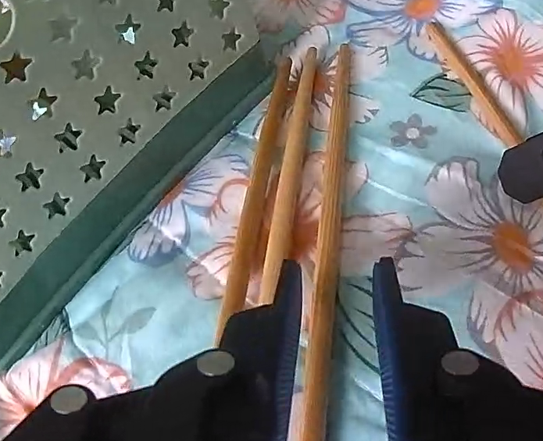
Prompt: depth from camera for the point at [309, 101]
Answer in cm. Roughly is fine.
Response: about 19 cm

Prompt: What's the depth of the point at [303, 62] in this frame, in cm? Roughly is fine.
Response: about 21 cm

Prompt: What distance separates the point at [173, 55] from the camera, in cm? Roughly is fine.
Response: about 16 cm

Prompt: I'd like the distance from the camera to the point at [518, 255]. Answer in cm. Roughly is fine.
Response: about 13 cm

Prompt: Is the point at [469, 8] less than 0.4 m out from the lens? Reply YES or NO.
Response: YES

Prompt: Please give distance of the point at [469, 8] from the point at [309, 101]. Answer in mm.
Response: about 91 mm

